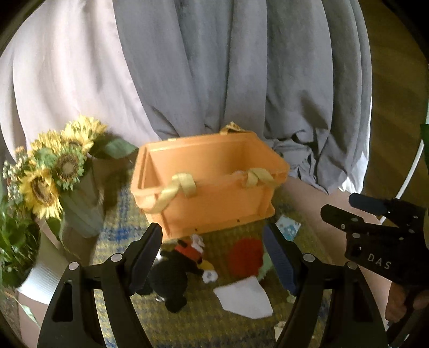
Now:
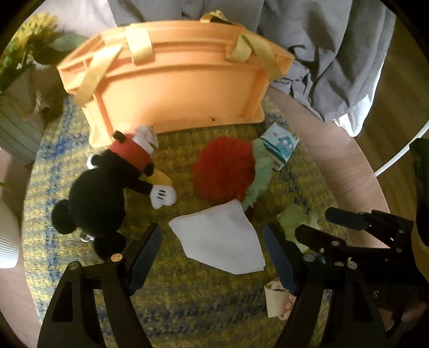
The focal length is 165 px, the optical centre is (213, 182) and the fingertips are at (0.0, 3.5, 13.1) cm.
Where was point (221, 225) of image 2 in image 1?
[244, 291]
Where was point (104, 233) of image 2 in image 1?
[173, 296]
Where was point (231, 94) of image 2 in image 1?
[249, 203]
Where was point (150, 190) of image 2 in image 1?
[202, 273]
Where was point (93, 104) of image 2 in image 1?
[156, 215]
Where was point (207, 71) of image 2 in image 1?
[231, 194]
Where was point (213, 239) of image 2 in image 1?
[239, 299]
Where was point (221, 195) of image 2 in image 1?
[244, 273]
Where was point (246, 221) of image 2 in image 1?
[259, 287]
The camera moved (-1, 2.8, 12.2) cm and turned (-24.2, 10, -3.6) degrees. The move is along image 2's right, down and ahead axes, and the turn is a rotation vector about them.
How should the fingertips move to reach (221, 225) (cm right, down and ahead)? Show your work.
In image 1: (244, 291)
Lens distortion: too large to triangulate
Estimated depth ≈ 14.7 cm
Right of the camera ≈ 0.8 cm
Down from the camera ≈ 4.0 cm
From the fingertips = (right, down, depth) - fingertips = (0.8, 4.0, 14.7) - (0.0, 3.5, 13.1) = (0.8, 0.5, 1.6) cm
Is that point where the fingertips would close? maybe
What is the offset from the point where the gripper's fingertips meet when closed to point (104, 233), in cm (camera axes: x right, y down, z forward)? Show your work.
In image 1: (173, 296)
Lens distortion: too large to triangulate
Estimated depth ≈ 11.9 cm
Right of the camera ≈ -9.6 cm
Down from the camera ≈ 4.6 cm
From the fingertips = (right, down, depth) - fingertips = (-9.6, 4.6, 11.9) - (0.0, 3.5, 13.1) = (-9.6, 1.1, -1.2) cm
Is that point where the fingertips would close? no
